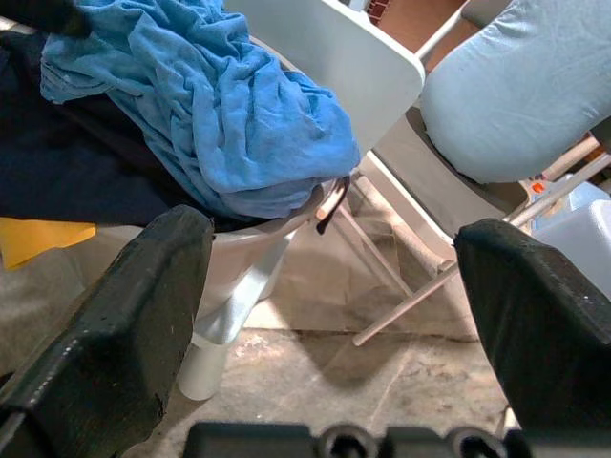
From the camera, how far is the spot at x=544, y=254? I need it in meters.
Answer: about 0.074m
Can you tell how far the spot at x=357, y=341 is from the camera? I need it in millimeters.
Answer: about 984mm
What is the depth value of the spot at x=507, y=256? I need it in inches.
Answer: about 3.1in
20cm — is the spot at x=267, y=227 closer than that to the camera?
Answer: no
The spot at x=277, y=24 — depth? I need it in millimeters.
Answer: about 527mm
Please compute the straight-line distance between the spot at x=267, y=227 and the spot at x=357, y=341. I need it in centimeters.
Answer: about 72.2cm
